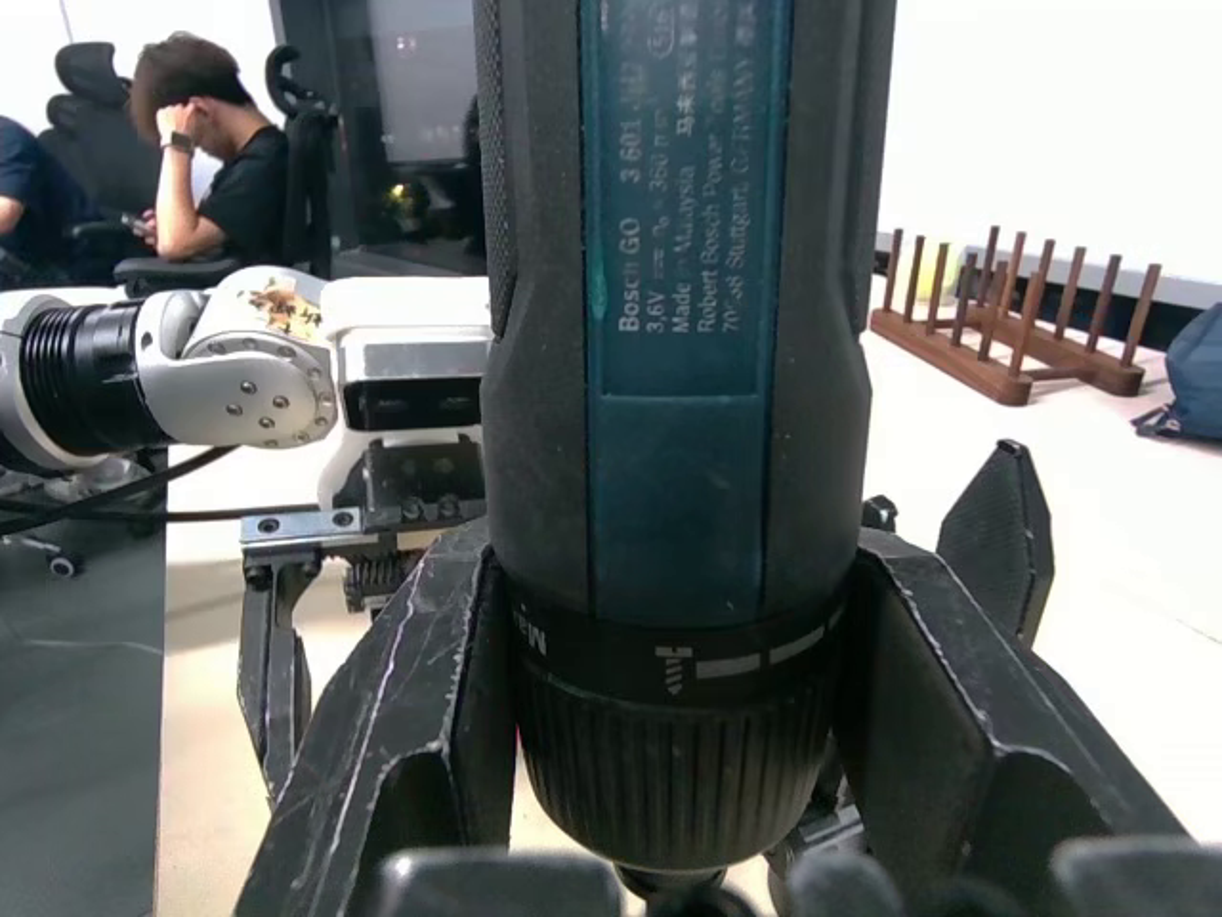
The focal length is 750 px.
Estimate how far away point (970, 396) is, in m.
0.56
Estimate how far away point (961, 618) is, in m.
0.07
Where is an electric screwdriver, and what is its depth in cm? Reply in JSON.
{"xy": [684, 148], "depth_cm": 5.8}
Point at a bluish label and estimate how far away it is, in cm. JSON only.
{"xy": [684, 77], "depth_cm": 5.7}
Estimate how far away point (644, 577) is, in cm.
6.5
